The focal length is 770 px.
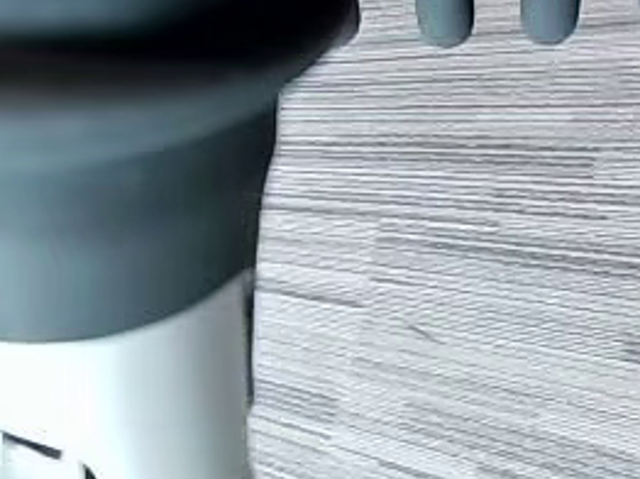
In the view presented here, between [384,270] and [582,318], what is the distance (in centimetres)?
23.5

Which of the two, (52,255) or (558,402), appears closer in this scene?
(52,255)

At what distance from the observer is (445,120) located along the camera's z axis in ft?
2.791

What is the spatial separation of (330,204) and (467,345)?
0.845 ft

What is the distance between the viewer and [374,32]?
949 millimetres

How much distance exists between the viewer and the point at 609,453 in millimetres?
666

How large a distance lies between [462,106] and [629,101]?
188 millimetres

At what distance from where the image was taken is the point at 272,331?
950mm

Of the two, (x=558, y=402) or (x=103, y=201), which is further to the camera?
(x=558, y=402)

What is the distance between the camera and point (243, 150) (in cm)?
6.2

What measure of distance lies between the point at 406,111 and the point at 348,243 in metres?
0.168

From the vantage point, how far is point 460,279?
2.610 ft

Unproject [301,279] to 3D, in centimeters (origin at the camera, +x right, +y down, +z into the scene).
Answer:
(-2.2, 4.8, 93.7)

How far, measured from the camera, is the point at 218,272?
0.064m

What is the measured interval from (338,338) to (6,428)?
0.816 m

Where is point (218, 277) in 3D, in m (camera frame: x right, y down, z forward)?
(-0.008, 0.003, 0.064)

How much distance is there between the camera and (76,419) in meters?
0.066

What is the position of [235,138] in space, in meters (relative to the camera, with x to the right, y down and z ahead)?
(-0.006, -0.008, 0.060)

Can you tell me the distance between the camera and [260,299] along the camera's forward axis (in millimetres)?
973

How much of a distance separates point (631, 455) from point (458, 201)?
302 millimetres
